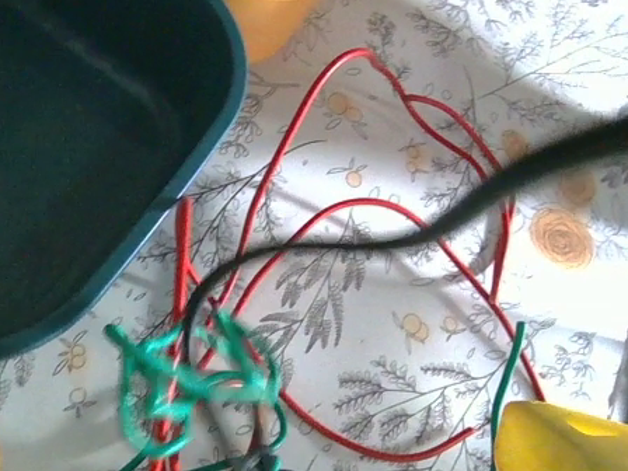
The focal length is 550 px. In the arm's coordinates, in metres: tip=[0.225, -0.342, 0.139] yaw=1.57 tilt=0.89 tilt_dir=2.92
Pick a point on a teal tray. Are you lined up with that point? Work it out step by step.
Teal tray: at (10, 82)
Spot straight below the gripper: (166, 454)
Offset right in the picture: about -0.072 m
Offset up in the picture: about 0.149 m
Picture right, in the arm's axes = (cos(yaw), sin(yaw)) = (cos(1.57), sin(1.57)) = (0.001, 1.000)
Picture up, in the arm's axes = (-sin(yaw), cos(yaw)) = (-1.000, 0.001)
Move = offset right * picture right + offset up * picture up = -0.072 * (0.001, 1.000) + 0.149 * (-1.000, 0.001) = (-0.149, -0.072) m
Target = tip + move = (0.225, -0.342) + (-0.149, -0.072) = (0.076, -0.414) m
Distance to move = sqrt((-0.149)^2 + (-0.072)^2) = 0.165 m
Lined up (within 0.02 m)? 0.165 >= 0.02, so no
